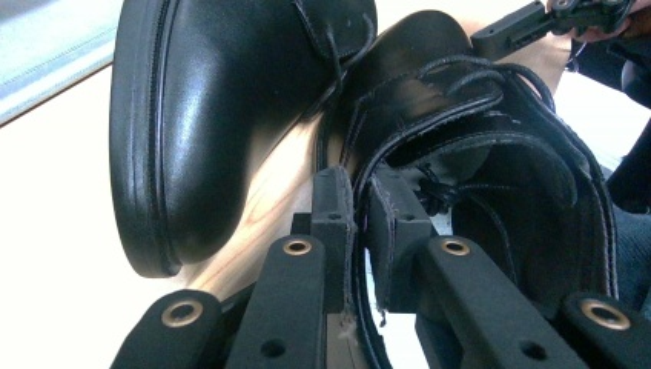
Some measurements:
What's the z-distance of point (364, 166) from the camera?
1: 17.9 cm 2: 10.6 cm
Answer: 2
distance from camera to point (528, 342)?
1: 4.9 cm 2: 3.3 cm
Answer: 1
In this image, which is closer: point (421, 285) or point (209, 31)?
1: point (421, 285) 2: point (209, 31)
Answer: 1
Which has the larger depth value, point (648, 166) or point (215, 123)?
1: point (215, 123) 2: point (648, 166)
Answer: 2
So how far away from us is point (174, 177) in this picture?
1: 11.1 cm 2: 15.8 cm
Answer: 1
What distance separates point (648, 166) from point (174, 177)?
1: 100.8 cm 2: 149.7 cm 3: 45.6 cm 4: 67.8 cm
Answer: 3
